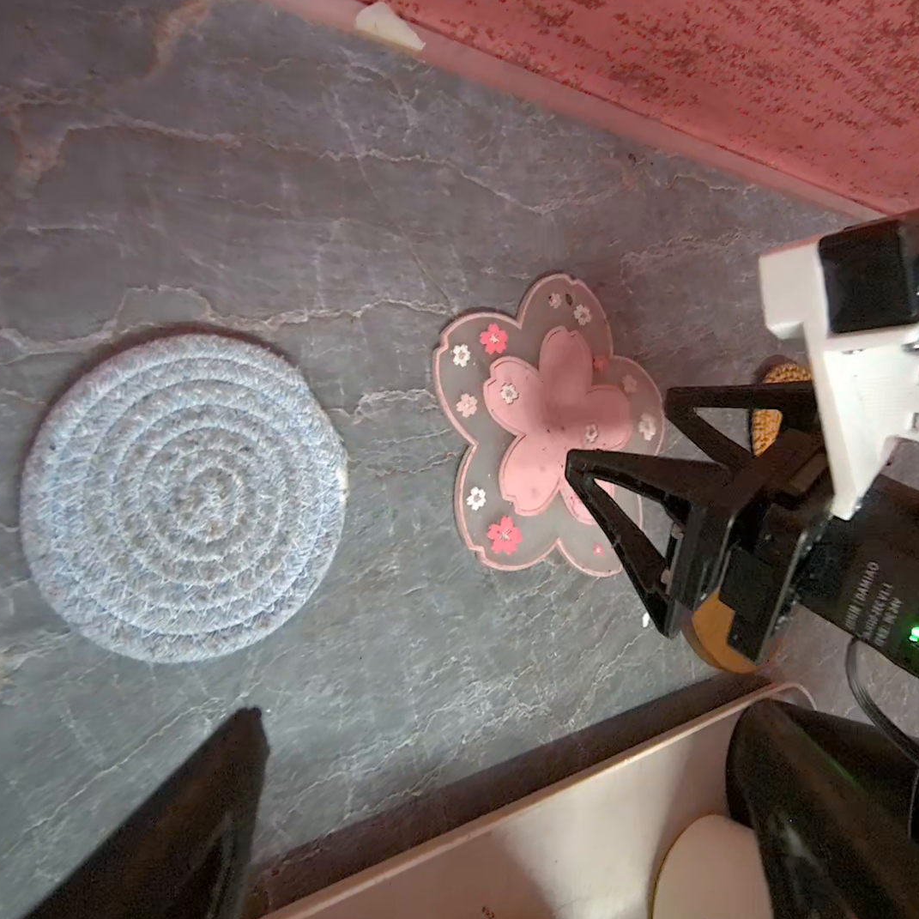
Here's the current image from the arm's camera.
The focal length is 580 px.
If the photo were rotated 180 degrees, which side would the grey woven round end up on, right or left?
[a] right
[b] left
a
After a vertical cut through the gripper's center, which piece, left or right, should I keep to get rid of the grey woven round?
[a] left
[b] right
b
